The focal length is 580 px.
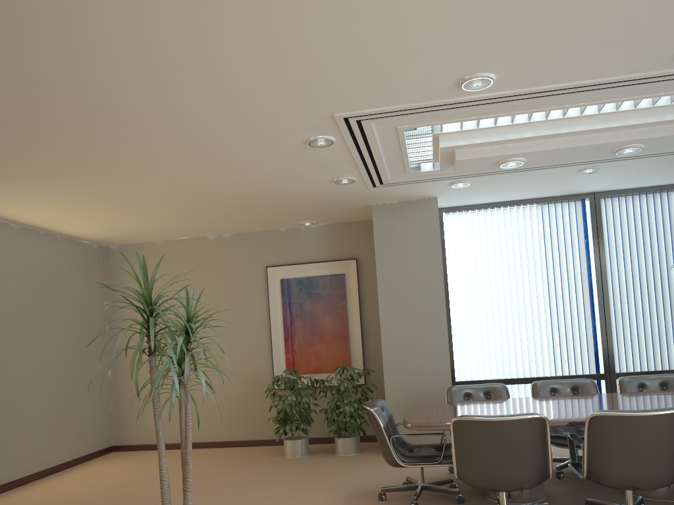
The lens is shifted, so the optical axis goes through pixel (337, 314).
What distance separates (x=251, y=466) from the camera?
685 cm

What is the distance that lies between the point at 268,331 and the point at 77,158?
397 cm

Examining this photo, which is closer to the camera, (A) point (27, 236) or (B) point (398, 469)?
(B) point (398, 469)

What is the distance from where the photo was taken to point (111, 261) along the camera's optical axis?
8635 mm

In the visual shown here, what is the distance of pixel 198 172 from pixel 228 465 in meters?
3.56

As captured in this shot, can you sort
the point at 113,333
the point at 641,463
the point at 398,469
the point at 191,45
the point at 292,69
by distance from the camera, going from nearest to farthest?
the point at 191,45 < the point at 292,69 < the point at 641,463 < the point at 398,469 < the point at 113,333

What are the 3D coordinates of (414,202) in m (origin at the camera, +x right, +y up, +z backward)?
(0.94, 1.34, -6.97)

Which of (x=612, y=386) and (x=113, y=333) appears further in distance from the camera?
(x=113, y=333)

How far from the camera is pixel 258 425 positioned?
8.17 metres

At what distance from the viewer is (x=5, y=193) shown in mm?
5562

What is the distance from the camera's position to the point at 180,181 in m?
5.56

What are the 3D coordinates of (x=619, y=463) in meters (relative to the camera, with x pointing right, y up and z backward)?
(1.83, -0.97, -3.77)

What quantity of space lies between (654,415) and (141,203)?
5217mm

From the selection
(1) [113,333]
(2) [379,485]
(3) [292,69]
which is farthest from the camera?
(1) [113,333]

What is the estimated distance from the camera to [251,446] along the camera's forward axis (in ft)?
26.8

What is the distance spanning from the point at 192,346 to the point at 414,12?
633 cm

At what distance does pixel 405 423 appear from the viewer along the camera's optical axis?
458 centimetres

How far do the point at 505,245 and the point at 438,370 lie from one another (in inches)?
76.7

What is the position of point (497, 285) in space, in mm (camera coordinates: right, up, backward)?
(2074, 377, -7511)

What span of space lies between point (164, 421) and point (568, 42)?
7.10 metres

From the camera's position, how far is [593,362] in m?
7.30

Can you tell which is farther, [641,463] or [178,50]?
[641,463]

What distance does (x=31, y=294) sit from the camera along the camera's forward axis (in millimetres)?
7064
